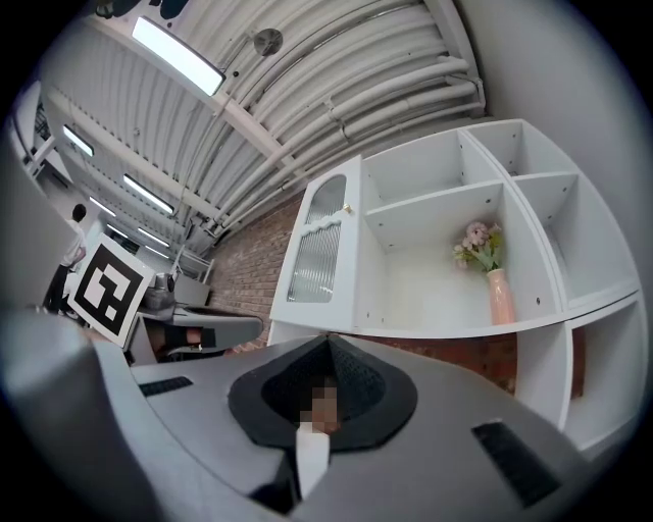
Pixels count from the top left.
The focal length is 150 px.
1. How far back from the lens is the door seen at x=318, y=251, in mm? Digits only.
472
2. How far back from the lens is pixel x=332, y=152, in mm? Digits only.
1163
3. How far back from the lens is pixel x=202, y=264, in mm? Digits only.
2546
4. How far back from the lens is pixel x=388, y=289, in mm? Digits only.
539
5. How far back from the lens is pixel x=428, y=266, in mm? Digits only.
487
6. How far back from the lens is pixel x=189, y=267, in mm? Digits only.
2741
